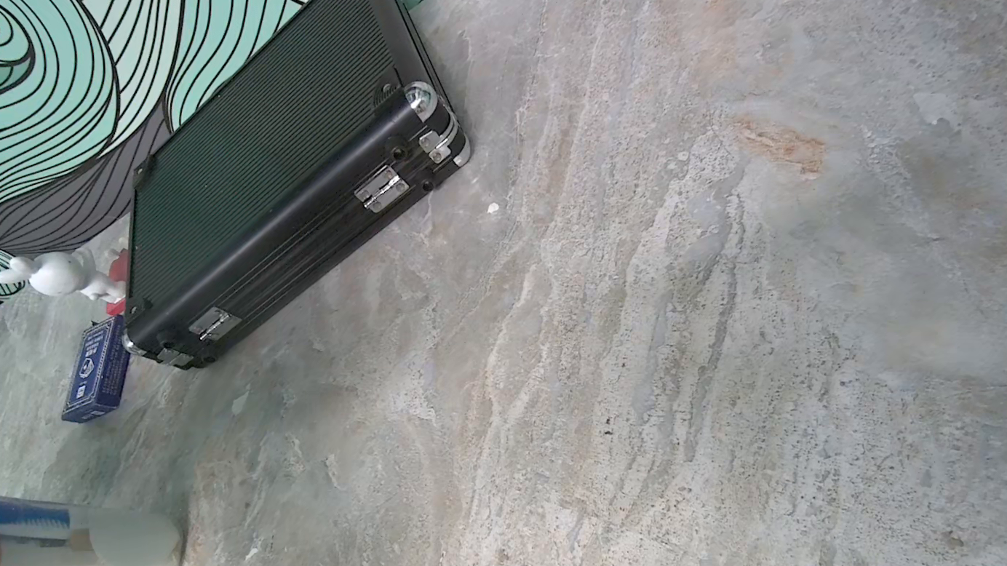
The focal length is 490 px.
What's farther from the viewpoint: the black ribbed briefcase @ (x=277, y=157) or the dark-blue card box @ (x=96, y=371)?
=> dark-blue card box
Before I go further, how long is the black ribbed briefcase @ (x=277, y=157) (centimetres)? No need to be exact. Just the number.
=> 29
